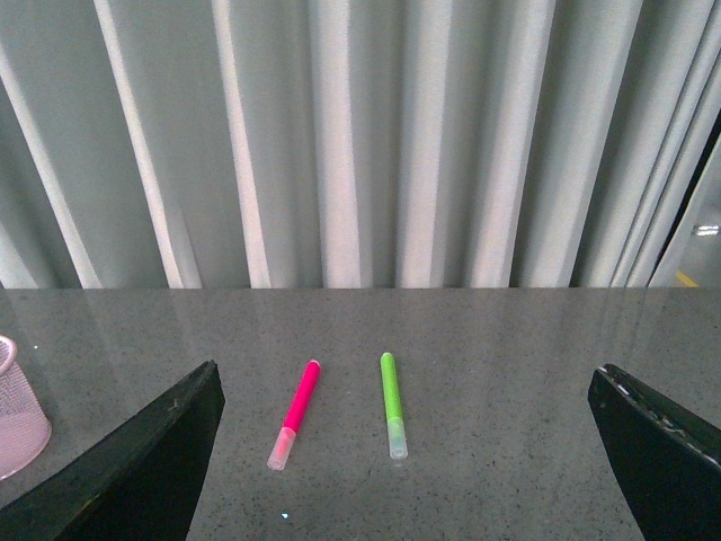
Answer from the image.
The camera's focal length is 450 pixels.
**Question:** Which way — right or left — should the gripper move to back off from the pink cup?
**Answer:** Right.

**Question:** For a robot that picked up the pink pen at (295, 413), which way would it carry it to reach the pink cup, left or right in the frame?
**Answer:** Left.

**Question:** fingertips short of the pink pen at (295, 413) after moving the gripper 10 cm forward? Yes or no?
**Answer:** Yes.

